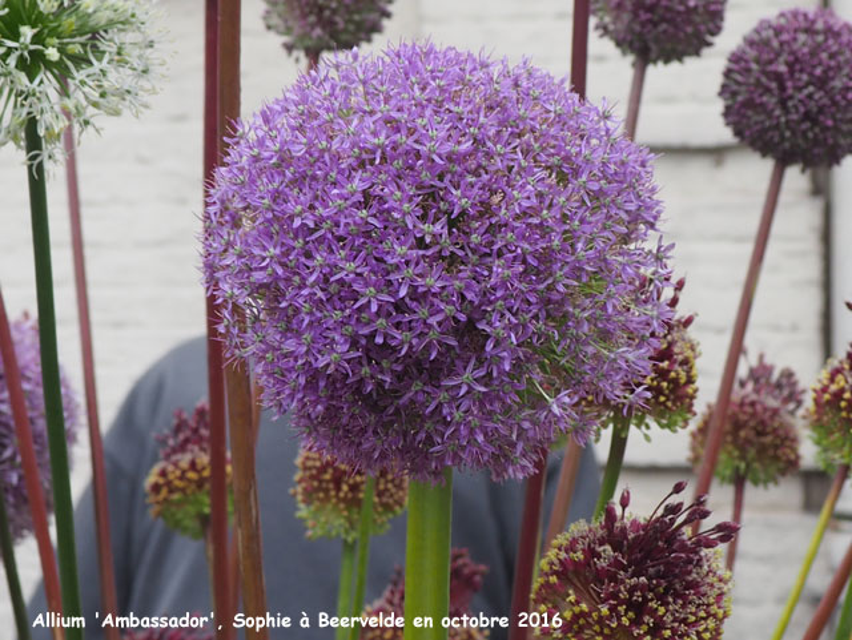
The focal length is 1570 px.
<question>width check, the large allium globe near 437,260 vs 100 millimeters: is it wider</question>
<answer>Yes.</answer>
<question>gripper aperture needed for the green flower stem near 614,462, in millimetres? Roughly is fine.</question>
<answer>Roughly 6 millimeters.</answer>
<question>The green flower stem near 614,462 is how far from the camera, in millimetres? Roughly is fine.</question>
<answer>676 millimeters, roughly.</answer>
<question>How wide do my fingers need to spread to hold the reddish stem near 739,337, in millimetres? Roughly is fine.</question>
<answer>7 millimeters</answer>
